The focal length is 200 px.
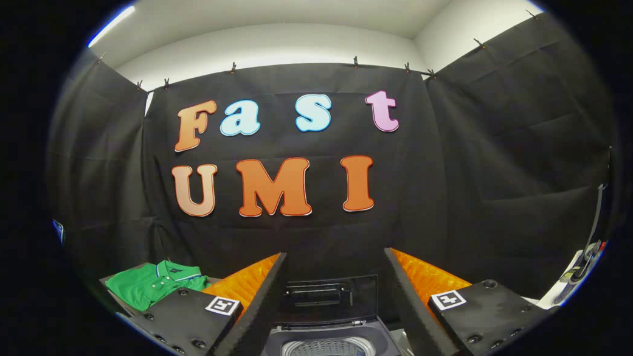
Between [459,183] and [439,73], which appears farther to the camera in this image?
[439,73]

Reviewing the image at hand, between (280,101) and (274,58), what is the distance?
24.04 inches

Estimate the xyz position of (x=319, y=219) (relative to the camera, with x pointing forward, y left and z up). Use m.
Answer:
(0.996, -0.013, -0.245)

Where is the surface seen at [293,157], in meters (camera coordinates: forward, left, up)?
(1.037, 0.122, 0.124)

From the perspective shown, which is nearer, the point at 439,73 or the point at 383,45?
the point at 439,73

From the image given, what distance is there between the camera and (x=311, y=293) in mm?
511

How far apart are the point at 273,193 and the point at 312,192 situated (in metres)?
0.200

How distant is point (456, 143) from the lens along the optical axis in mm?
1010

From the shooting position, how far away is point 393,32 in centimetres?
157.8

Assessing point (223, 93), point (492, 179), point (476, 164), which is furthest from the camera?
point (223, 93)

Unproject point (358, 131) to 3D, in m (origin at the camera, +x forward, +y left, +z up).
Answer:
(1.077, -0.234, 0.303)

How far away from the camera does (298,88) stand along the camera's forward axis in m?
1.115

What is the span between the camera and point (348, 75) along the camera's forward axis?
3.763 ft

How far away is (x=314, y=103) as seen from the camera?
1.094 m

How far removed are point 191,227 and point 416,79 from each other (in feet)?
6.278

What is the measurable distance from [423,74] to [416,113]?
1.691 ft

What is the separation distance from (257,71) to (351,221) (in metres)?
1.248

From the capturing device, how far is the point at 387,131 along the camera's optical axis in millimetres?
1090

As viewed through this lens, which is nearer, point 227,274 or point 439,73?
point 227,274

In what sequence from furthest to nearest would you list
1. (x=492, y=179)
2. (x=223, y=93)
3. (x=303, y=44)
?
(x=303, y=44) > (x=223, y=93) > (x=492, y=179)

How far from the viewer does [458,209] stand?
3.185ft

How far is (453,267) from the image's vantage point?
2.997ft

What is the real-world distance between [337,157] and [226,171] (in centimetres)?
61.0
